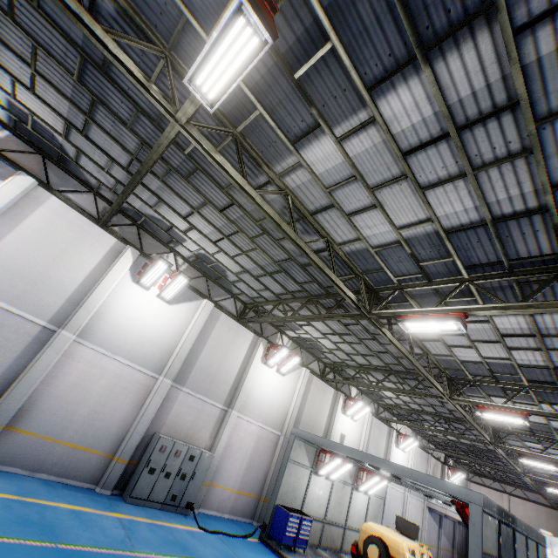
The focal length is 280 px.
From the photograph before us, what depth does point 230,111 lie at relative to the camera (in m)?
6.22

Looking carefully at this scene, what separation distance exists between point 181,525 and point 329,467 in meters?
7.38

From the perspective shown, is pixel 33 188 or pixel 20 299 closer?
pixel 20 299

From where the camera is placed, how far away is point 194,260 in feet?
43.2

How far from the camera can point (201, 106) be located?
639 cm

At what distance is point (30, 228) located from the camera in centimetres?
962

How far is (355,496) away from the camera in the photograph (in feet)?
53.2

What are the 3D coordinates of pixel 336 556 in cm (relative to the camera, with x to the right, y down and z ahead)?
(274, 1334, 1340)

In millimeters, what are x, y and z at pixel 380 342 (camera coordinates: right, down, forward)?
(4818, 2998, 13234)

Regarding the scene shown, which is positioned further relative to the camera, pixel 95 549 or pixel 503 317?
pixel 503 317

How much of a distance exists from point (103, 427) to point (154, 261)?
641 centimetres

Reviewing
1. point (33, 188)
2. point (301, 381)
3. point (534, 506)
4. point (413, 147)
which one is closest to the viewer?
point (413, 147)

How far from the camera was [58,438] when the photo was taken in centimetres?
938

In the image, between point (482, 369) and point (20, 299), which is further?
point (482, 369)

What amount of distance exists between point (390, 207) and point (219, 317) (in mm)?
9942

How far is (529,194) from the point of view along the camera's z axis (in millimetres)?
5402

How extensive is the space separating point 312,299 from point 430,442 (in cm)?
2651

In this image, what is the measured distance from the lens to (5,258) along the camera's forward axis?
29.9 feet

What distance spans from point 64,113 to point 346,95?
27.2ft

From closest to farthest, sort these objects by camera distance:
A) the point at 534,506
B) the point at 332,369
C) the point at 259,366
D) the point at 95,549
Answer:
1. the point at 95,549
2. the point at 259,366
3. the point at 332,369
4. the point at 534,506

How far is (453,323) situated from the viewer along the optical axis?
7.20 m

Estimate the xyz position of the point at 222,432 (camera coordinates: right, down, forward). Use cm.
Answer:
(-264, 722, 1309)

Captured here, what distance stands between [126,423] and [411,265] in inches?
461
